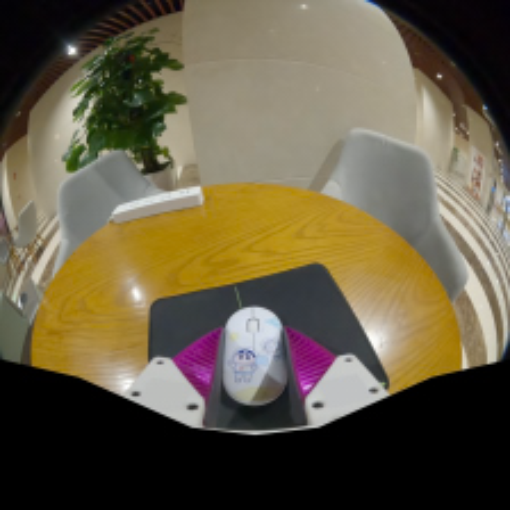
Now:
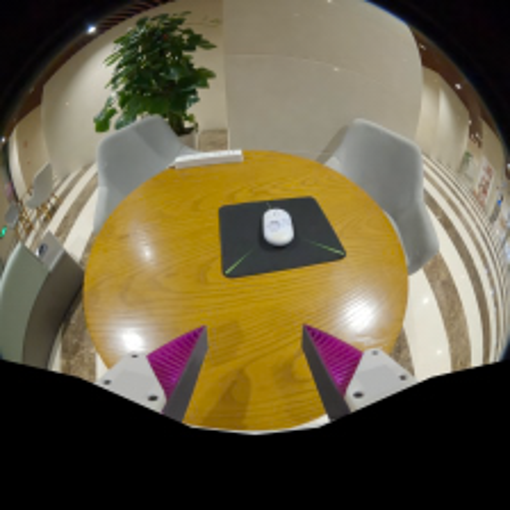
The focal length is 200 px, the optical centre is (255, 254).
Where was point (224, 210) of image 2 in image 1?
[158, 310]
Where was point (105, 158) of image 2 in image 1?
[66, 205]
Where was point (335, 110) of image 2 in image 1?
[326, 121]
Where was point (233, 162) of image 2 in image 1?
[187, 208]
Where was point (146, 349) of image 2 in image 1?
out of view
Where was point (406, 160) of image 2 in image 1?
[416, 172]
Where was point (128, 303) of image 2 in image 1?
out of view
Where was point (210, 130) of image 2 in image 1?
[192, 165]
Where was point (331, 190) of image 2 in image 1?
[348, 240]
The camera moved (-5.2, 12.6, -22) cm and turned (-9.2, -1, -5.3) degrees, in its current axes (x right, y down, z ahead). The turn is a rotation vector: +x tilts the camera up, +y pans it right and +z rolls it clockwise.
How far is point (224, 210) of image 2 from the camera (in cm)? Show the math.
Match in image 1: (158, 310)
Lens distortion: too large to triangulate
Depth: about 45.8 cm
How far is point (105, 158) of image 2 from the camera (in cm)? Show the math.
Match in image 1: (66, 205)
Lens distortion: too large to triangulate
Depth: about 80.2 cm
